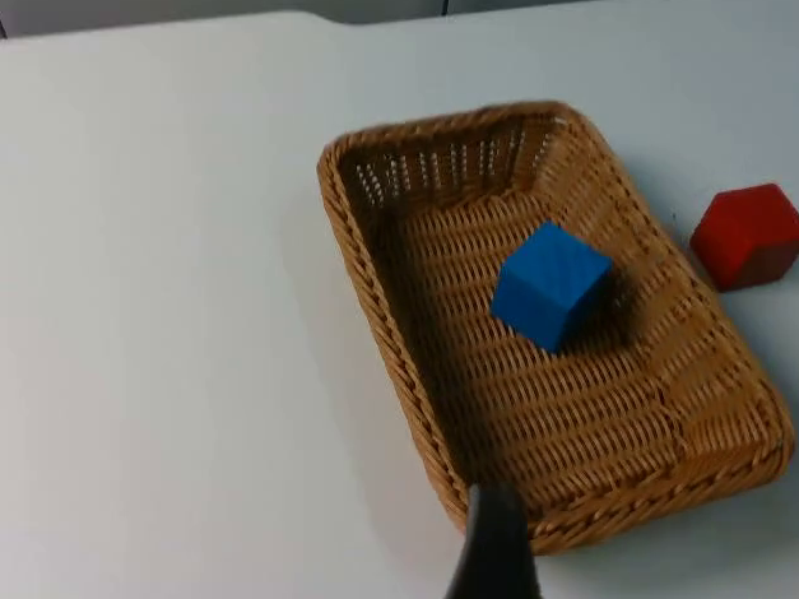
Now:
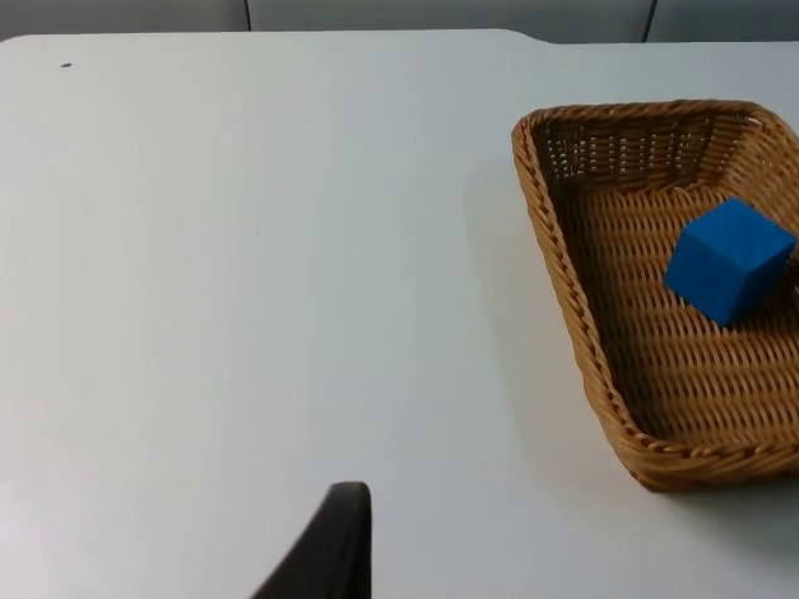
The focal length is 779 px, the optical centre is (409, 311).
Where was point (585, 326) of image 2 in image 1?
[418, 401]
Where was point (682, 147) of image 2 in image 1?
[493, 154]
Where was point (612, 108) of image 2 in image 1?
[418, 126]
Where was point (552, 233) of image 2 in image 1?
[372, 291]
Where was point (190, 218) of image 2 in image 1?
out of view
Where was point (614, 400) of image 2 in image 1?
[455, 485]
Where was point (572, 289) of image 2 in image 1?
[400, 358]
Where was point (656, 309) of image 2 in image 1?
[487, 342]
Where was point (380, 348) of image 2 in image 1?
[205, 436]
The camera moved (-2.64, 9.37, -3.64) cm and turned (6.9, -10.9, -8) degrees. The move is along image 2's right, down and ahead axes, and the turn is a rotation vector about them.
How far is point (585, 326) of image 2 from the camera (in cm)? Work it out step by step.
In image 1: (418, 401)
Lens distortion: small
With the camera's turn undone = (418, 401) rotated by (-6.9, 10.9, 8) degrees = (550, 512)
Disparity in y = 512 - 326 = 186 px
Pixels from centre = 512 - 311 = 201 px
Depth = (focal length * move down - pixels from centre * move ahead) / disparity = (779 * 9.37 - 201 * (-3.64)) / 186 = (7299.23 - (-731.64)) / 186 = 8030.87 / 186 = 43.2 cm
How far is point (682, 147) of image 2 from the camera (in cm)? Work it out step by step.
In image 1: (493, 154)
Lens distortion: small
With the camera's turn undone = (493, 154) rotated by (-6.9, 10.9, 8) degrees = (660, 269)
Disparity in y = 269 - 147 = 122 px
Pixels from centre = 269 - 311 = -42 px
Depth = (focal length * move down - pixels from centre * move ahead) / disparity = (779 * 9.37 - (-42) * (-3.64)) / 122 = (7299.23 - 152.88) / 122 = 7146.35 / 122 = 58.6 cm
